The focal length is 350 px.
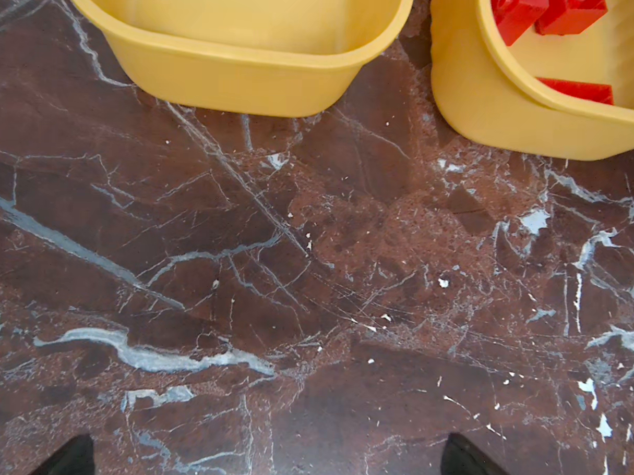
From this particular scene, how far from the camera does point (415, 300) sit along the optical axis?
0.22 meters

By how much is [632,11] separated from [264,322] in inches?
12.79

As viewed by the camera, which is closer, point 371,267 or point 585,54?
point 371,267

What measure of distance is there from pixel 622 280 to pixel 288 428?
237 mm

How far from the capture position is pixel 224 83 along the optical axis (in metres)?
0.17

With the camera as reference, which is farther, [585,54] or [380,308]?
[585,54]

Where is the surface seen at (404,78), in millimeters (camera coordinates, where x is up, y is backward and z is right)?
(98, -251, 56)

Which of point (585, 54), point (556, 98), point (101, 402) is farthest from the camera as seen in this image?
point (585, 54)

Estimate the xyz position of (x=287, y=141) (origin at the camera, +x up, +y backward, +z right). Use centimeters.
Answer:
(5.5, -22.1, -2.0)

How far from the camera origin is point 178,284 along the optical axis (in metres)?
0.19

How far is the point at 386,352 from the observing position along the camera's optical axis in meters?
0.21

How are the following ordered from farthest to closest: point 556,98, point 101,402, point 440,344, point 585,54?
1. point 585,54
2. point 440,344
3. point 556,98
4. point 101,402

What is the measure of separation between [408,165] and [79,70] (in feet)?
0.69

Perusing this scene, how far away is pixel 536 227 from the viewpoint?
254 mm

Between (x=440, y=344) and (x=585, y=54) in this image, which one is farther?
(x=585, y=54)

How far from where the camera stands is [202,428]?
0.17 meters

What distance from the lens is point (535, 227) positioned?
25.4 cm

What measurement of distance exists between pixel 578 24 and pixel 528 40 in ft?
0.10

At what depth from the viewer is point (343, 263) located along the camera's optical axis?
0.703ft

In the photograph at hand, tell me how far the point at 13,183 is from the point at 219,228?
115 millimetres

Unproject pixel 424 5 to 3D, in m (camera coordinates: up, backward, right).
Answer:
(0.151, -0.267, 0.072)

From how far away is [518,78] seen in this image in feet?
0.61

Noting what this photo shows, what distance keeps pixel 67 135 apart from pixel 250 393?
17.2 cm
